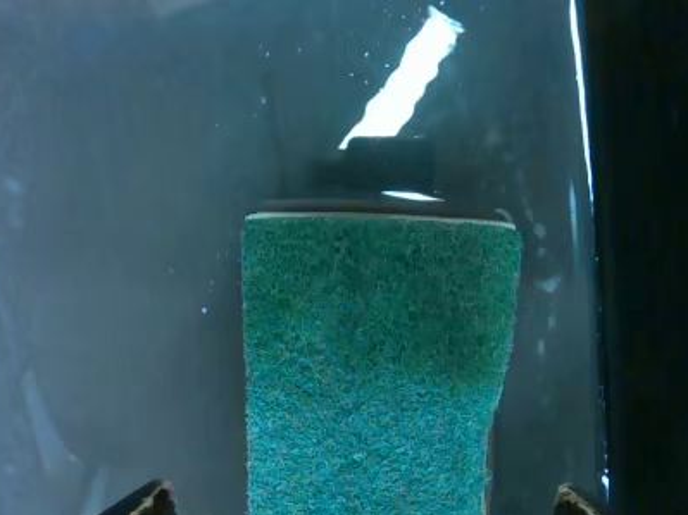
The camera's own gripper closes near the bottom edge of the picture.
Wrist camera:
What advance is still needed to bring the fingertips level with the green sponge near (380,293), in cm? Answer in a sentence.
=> Looking down the gripper's axis, the fingertips are behind the green sponge near (380,293) by 2.6 cm.
